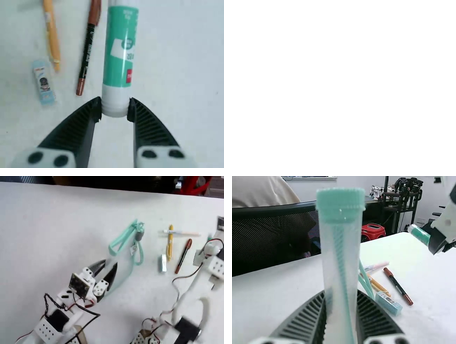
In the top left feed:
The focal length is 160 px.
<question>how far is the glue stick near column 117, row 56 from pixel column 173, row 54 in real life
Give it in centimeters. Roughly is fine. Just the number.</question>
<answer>19</answer>
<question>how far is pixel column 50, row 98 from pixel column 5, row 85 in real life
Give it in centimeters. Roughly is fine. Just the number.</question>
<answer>6</answer>
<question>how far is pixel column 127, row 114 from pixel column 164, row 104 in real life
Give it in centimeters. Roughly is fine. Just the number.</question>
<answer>16</answer>
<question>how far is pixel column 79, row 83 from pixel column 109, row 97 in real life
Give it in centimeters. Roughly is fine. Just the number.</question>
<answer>12</answer>
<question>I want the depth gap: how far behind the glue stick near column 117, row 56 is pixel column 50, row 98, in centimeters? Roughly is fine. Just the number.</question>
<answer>12</answer>
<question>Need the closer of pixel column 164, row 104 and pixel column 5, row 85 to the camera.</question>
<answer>pixel column 5, row 85</answer>
